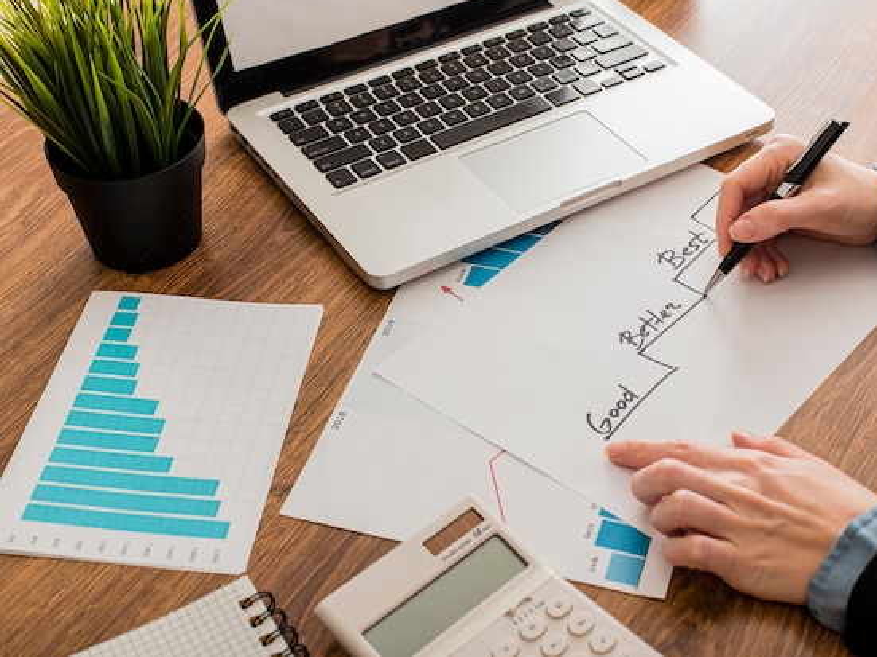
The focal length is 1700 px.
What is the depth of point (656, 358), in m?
1.02
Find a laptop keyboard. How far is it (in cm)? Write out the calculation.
Location: (462, 94)
Edges: (296, 145), (637, 43)
Size in pixels = sqrt((637 - 296)^2 + (145 - 43)^2) = 356 px
Physical size ≈ 24.4 cm
Depth = focal length * physical size / size in pixels = 1700 * 24.4 / 356 = 116.5 cm
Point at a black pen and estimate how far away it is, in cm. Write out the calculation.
Location: (785, 191)
Edges: (704, 295), (839, 121)
Size in pixels = sqrt((839 - 704)^2 + (295 - 121)^2) = 220 px
Physical size ≈ 14.1 cm
Depth = focal length * physical size / size in pixels = 1700 * 14.1 / 220 = 109.0 cm
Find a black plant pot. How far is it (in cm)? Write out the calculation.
Location: (140, 209)
Edges: (80, 221), (199, 196)
Size in pixels = sqrt((199 - 80)^2 + (221 - 196)^2) = 122 px
Physical size ≈ 7.5 cm
Depth = focal length * physical size / size in pixels = 1700 * 7.5 / 122 = 104.5 cm
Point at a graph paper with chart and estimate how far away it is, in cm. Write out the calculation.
Location: (457, 460)
Edges: (352, 377), (661, 597)
Size in pixels = sqrt((661 - 352)^2 + (597 - 377)^2) = 379 px
Physical size ≈ 21.4 cm
Depth = focal length * physical size / size in pixels = 1700 * 21.4 / 379 = 96.0 cm
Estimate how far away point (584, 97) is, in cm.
117.7
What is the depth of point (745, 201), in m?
1.10
